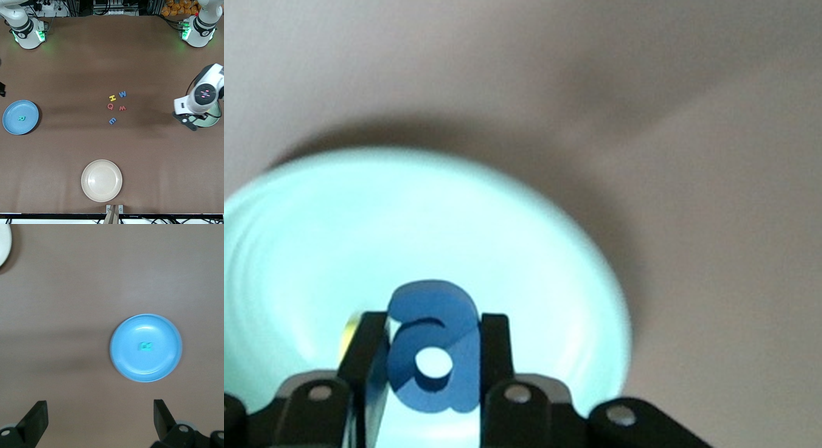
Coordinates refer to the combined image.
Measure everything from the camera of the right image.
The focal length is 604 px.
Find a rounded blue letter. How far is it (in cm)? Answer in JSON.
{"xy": [432, 346], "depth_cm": 14.9}
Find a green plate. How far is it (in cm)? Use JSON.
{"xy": [266, 256], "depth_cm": 27.7}
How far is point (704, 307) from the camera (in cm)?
27.6
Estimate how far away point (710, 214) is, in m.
0.256
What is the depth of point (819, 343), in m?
0.280
